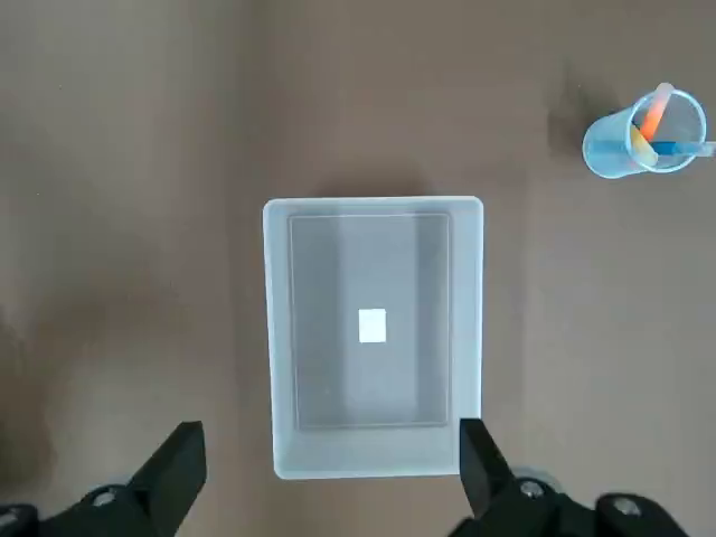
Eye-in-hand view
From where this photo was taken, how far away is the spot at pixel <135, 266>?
Approx. 57 cm.
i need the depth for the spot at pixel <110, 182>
Approx. 55 cm.
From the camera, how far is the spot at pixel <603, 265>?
Approx. 58 cm.
